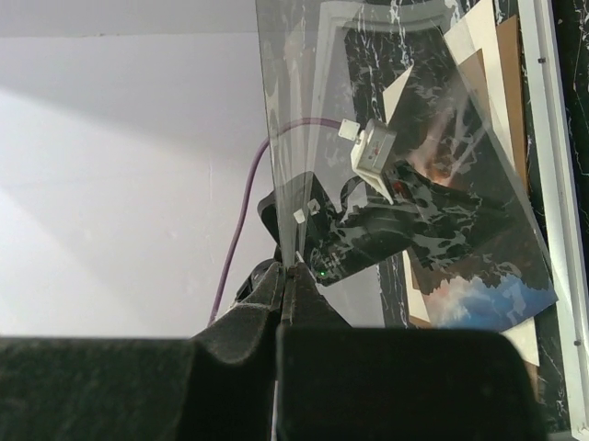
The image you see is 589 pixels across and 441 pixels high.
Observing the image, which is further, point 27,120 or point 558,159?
point 27,120

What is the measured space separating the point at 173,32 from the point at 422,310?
0.75 meters

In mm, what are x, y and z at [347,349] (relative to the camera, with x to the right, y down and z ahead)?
(4, 11, 33)

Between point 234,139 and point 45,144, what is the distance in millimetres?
368

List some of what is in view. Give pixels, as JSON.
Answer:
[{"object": "clear pane", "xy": [331, 91]}]

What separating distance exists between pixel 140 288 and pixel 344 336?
83.7 cm

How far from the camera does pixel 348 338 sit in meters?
0.03

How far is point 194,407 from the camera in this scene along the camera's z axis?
3.7 cm

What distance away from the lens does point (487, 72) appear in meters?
0.44

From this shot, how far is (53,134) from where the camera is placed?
2.633 ft

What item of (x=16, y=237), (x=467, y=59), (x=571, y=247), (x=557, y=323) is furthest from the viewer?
(x=16, y=237)

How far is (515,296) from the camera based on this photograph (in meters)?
0.42

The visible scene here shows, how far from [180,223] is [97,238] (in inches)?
6.40

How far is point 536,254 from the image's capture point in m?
0.38

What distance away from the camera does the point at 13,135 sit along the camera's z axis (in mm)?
792

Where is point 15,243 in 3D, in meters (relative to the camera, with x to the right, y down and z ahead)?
(-0.535, 0.045, 0.776)

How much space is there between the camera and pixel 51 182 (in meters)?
0.80

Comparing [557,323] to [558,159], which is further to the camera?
[557,323]
